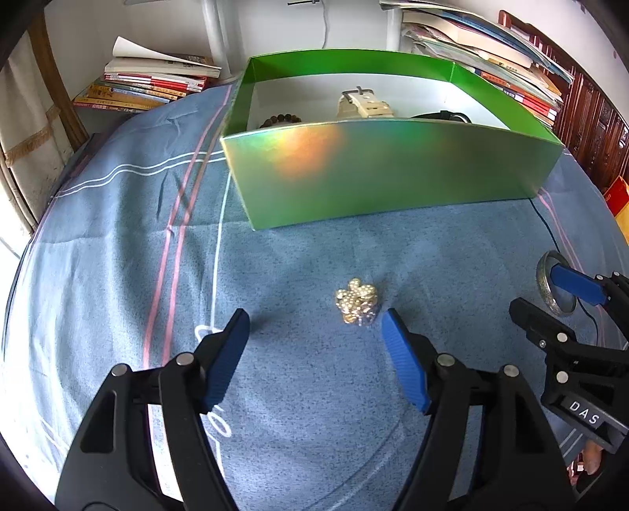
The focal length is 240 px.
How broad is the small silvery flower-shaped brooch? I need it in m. 0.022
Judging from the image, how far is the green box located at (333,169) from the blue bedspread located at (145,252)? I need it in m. 0.150
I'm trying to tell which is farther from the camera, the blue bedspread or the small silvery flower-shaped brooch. blue bedspread
